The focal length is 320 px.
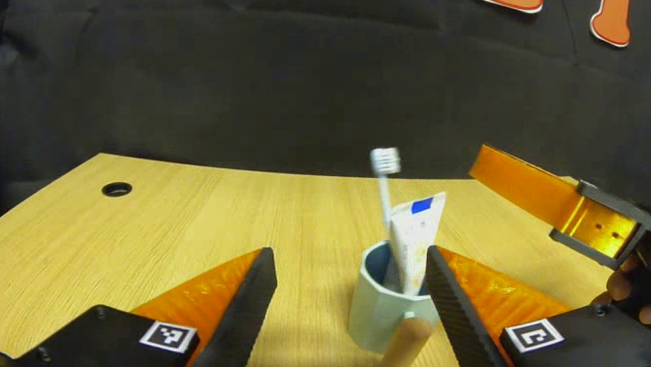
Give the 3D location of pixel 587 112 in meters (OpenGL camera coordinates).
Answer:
(0.578, 0.146, -0.501)

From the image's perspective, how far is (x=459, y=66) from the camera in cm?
46.7

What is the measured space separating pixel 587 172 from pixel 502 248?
1.344 ft

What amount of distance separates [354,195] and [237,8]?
398 millimetres

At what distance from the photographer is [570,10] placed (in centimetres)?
38.8

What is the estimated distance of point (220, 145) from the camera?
21.39 inches

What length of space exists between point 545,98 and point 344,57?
1.398 feet

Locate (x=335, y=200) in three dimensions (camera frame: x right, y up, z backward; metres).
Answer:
(0.017, -0.032, -0.519)

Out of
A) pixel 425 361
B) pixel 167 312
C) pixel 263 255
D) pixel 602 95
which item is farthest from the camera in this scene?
pixel 602 95

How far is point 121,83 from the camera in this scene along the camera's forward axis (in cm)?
46.0

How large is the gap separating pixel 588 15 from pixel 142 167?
97.9 cm

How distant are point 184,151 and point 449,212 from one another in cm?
49.0

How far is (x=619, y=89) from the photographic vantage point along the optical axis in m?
0.435

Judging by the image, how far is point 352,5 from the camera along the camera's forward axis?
405mm

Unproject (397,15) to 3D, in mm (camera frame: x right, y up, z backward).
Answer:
(111, 294, -415)

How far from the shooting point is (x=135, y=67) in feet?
1.461

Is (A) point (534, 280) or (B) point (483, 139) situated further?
(B) point (483, 139)

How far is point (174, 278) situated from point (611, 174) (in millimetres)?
863

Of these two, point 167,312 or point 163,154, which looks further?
point 163,154

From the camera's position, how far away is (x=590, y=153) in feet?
1.760

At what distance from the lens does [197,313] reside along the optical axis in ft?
0.314

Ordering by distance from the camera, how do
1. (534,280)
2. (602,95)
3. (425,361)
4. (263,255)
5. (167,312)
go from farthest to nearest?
(602,95)
(534,280)
(425,361)
(263,255)
(167,312)

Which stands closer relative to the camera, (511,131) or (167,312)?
(167,312)
